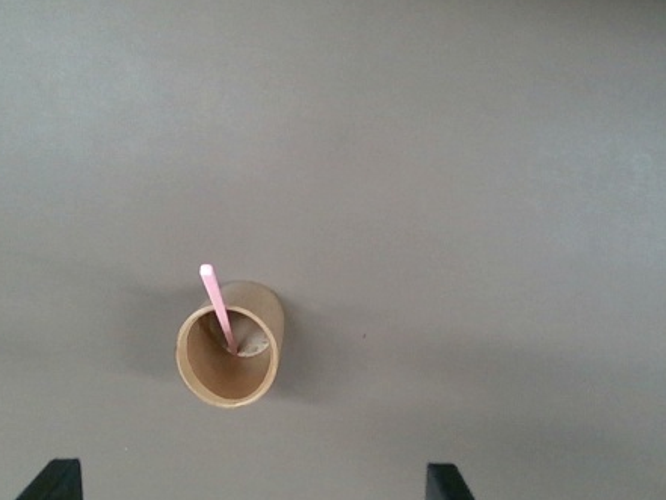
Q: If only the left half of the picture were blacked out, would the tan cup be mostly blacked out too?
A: yes
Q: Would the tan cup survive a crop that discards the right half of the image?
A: yes
